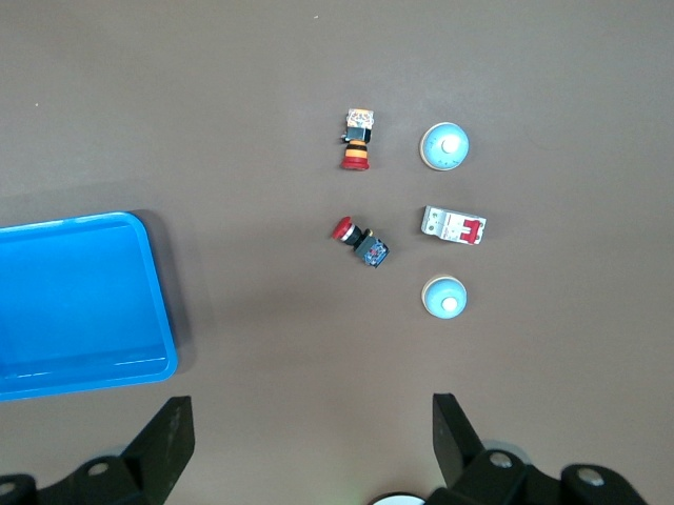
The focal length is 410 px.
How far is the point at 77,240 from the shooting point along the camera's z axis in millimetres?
602

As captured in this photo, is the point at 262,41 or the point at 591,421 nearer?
the point at 262,41

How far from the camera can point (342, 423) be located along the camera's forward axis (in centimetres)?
66.4

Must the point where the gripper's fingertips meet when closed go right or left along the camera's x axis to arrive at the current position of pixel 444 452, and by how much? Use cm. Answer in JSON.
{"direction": "right", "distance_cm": 4.6}

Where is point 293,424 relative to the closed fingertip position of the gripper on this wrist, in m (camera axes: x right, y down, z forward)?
(-0.065, 0.220, 0.502)

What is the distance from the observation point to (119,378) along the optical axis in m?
0.622

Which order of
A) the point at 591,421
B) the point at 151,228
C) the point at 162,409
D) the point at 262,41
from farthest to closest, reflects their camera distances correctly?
the point at 591,421, the point at 151,228, the point at 262,41, the point at 162,409

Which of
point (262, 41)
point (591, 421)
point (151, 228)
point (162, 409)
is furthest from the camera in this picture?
point (591, 421)

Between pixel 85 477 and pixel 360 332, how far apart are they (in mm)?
542

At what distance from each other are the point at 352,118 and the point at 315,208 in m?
0.136

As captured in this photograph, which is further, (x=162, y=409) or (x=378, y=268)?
(x=378, y=268)

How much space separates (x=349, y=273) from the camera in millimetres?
610

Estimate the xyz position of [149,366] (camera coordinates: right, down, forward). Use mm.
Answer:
(-297, 176, 631)

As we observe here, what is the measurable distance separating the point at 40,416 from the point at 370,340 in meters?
0.565

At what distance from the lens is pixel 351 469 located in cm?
68.3

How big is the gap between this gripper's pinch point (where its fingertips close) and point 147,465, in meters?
0.066

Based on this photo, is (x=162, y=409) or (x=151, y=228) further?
(x=151, y=228)

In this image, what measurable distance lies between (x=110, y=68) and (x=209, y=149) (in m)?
0.170

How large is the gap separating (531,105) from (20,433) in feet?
3.138

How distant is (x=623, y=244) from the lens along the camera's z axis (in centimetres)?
59.2

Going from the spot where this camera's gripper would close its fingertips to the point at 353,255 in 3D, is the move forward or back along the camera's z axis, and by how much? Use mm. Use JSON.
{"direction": "forward", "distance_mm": 440}

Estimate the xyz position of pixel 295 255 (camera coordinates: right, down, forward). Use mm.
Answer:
(-65, 1, 605)

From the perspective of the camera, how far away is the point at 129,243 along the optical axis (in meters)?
0.602

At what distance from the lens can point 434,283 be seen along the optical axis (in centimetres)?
59.2

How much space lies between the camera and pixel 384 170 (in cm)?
57.7

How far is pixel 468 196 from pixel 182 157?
411mm

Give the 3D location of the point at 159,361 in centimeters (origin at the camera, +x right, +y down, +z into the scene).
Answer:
(-28.1, 16.8, 63.3)
